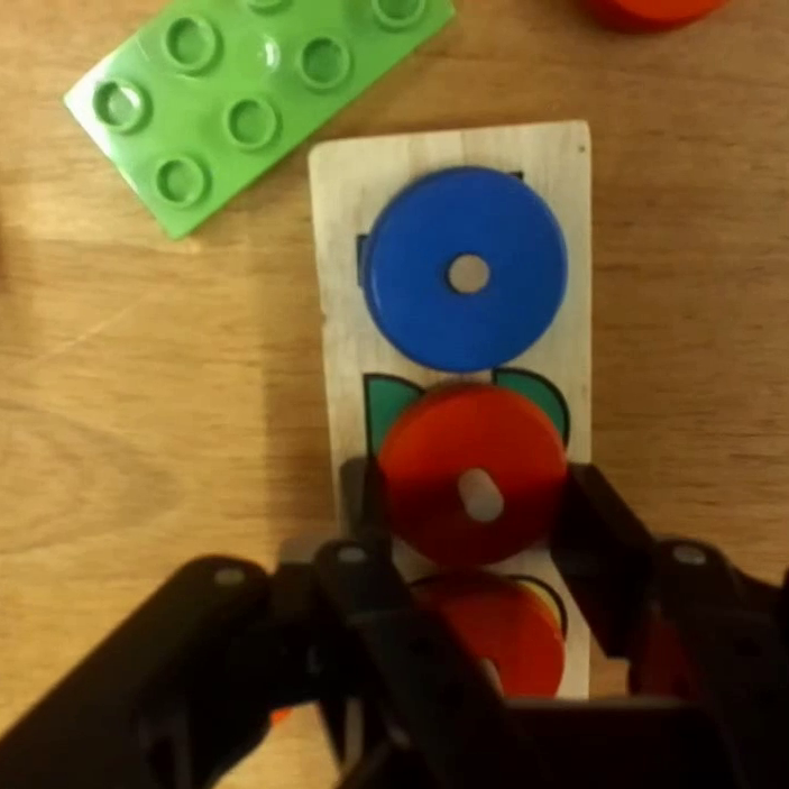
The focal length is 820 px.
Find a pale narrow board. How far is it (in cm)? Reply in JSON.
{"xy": [361, 170], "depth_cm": 15.7}
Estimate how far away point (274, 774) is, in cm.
20.5
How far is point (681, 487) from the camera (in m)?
0.187
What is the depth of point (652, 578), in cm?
12.1
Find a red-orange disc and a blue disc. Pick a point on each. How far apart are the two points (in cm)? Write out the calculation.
Red-orange disc: at (471, 430), depth ~ 15.4 cm
Blue disc: at (467, 211), depth ~ 14.7 cm
Gap across the image ~ 3.9 cm
Depth gap = 15.4 - 14.7 = 0.7 cm
Total distance = sqrt(gap across the image**2 + depth gap**2) = sqrt(3.9**2 + 0.7**2) = 4.0 cm
